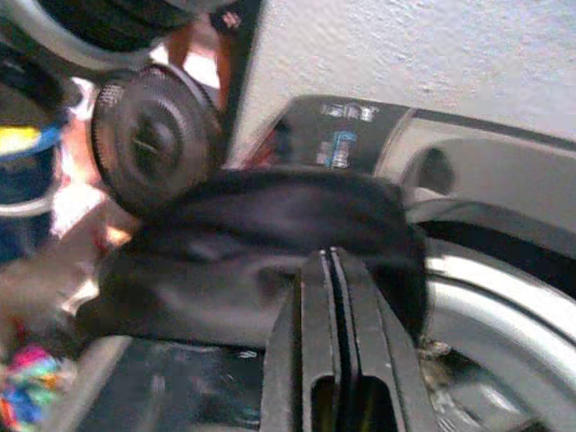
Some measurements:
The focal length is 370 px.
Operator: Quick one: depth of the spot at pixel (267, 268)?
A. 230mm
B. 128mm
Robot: B
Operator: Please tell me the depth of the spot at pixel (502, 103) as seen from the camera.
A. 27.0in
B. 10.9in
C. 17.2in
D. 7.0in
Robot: C
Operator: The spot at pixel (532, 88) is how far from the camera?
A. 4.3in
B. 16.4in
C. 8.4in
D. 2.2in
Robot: B
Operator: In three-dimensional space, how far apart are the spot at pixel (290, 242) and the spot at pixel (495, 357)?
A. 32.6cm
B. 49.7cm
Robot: A
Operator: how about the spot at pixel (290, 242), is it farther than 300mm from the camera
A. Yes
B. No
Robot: B
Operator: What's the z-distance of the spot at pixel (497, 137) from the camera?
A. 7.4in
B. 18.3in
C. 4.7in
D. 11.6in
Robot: D
